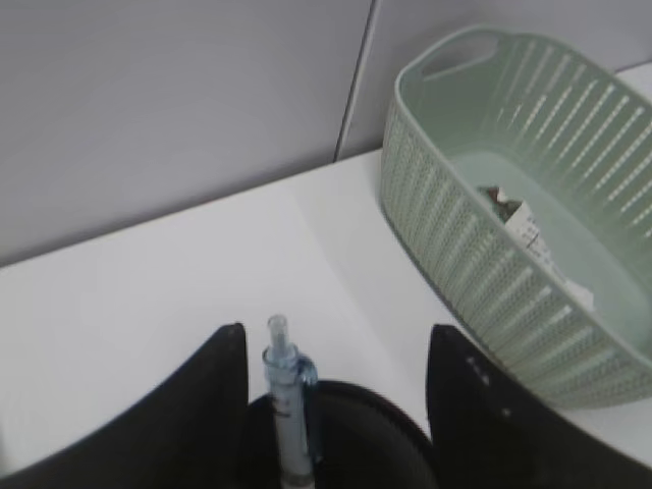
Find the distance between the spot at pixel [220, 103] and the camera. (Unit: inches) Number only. 11.0
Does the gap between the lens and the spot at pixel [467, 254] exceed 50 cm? no
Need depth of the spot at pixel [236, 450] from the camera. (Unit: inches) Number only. 4.3
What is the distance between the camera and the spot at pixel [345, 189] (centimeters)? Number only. 34.6
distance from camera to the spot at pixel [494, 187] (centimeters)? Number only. 31.1
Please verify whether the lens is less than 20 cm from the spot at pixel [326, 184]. no
